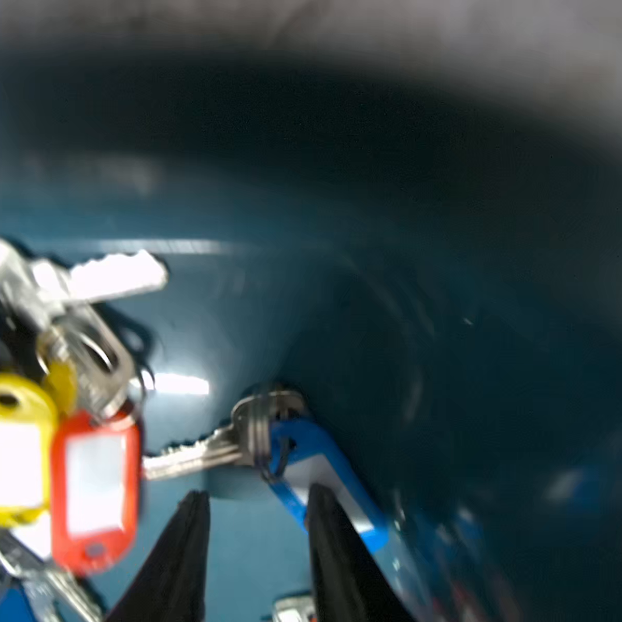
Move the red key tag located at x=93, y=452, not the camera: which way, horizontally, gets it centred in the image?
right
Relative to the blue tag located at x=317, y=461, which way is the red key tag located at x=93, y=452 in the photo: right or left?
left
